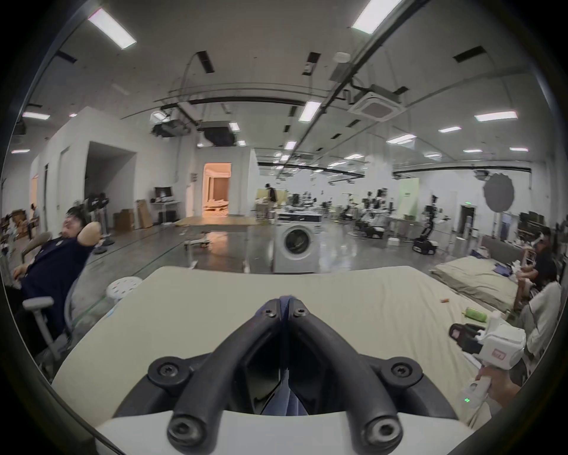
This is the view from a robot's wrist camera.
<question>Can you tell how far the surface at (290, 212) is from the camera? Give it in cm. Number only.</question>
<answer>219.7</answer>
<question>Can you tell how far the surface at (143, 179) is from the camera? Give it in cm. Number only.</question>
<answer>387.1</answer>
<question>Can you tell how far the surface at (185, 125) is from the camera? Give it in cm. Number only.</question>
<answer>449.6</answer>
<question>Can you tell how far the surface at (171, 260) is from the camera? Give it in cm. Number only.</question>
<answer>223.8</answer>
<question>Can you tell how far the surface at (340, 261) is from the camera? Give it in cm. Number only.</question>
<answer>285.0</answer>
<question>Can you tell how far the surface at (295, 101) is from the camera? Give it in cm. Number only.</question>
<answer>365.3</answer>
